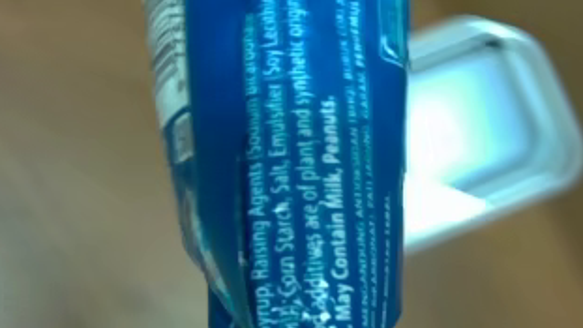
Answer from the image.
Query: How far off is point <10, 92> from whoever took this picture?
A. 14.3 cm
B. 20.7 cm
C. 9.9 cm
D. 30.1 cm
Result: D.
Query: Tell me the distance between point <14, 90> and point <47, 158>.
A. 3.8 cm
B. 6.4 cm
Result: A.
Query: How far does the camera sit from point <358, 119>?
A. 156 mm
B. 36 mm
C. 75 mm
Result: C.
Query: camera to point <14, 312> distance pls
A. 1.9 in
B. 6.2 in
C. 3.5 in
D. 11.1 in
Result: D.
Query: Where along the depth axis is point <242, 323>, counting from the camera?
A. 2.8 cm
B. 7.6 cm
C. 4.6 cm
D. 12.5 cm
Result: B.
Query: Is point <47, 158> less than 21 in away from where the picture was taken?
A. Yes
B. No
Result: A.
